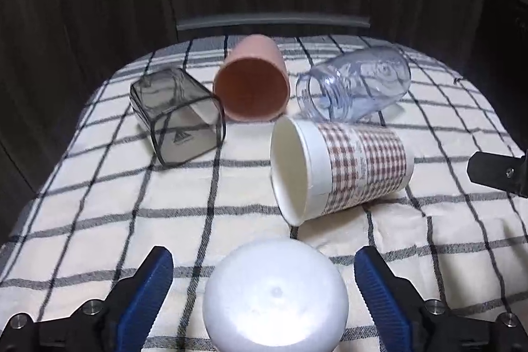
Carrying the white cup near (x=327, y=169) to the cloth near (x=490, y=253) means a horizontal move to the right in the frame.
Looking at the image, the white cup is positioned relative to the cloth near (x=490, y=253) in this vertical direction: up.
